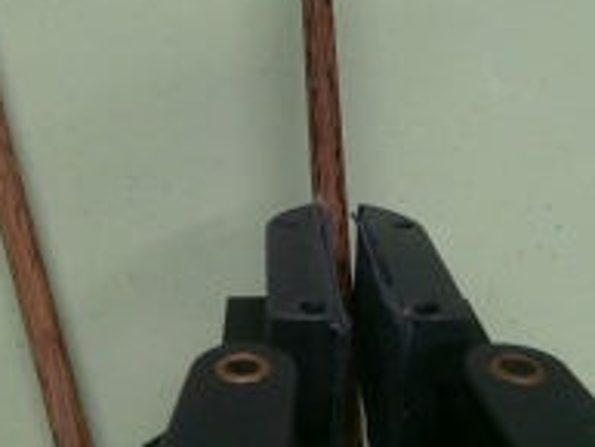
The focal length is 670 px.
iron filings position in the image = No iron filings visible.
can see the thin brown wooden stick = Yes.
